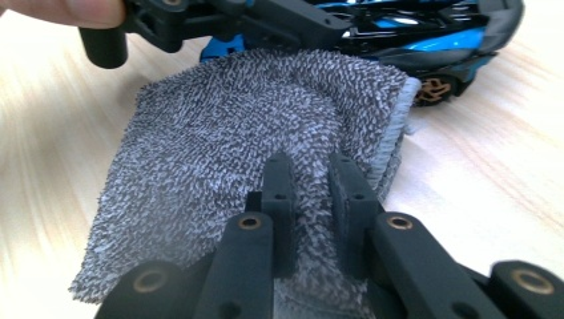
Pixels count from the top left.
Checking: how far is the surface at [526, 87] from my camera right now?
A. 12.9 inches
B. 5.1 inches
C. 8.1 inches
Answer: B. 5.1 inches
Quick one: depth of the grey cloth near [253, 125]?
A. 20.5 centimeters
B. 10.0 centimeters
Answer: B. 10.0 centimeters
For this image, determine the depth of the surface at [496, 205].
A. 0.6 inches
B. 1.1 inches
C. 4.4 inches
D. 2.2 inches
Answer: C. 4.4 inches
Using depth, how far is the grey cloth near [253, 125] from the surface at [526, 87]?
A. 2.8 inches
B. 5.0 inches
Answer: B. 5.0 inches
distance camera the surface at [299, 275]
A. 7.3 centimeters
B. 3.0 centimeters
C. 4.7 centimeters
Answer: A. 7.3 centimeters
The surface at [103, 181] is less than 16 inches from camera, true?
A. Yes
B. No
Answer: A. Yes
